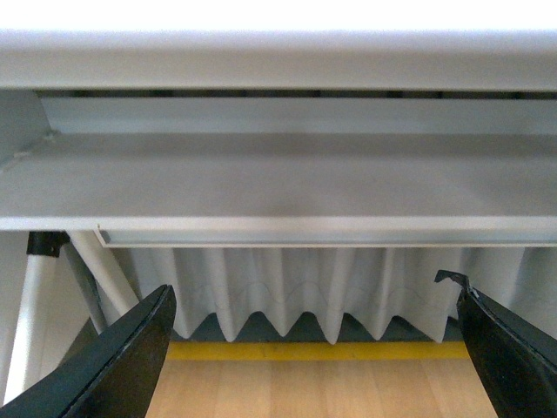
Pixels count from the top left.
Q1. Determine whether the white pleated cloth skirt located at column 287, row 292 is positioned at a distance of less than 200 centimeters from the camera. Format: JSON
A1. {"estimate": true}

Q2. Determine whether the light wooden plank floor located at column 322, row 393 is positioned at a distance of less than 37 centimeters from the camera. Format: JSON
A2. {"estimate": false}

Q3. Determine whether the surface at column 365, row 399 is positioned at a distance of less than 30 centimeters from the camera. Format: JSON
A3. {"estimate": false}

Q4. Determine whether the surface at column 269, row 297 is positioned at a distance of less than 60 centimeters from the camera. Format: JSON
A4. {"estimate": false}

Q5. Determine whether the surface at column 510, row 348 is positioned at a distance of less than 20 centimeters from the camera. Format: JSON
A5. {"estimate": true}

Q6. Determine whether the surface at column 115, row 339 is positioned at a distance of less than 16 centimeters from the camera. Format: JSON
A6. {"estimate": true}

